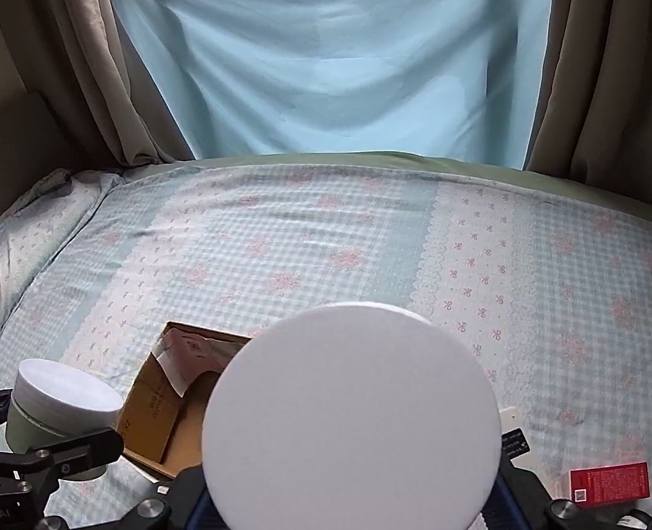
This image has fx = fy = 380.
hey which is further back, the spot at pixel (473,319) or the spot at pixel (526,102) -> the spot at pixel (526,102)
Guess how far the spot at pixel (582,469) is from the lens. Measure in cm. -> 27.3 cm
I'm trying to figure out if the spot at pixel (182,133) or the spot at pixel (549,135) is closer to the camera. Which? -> the spot at pixel (549,135)
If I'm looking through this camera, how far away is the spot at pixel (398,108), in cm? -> 92.4 cm
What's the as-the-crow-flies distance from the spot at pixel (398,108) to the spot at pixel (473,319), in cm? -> 66.9 cm
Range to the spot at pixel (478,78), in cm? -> 79.5 cm
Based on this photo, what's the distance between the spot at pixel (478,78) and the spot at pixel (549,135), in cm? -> 24.8 cm
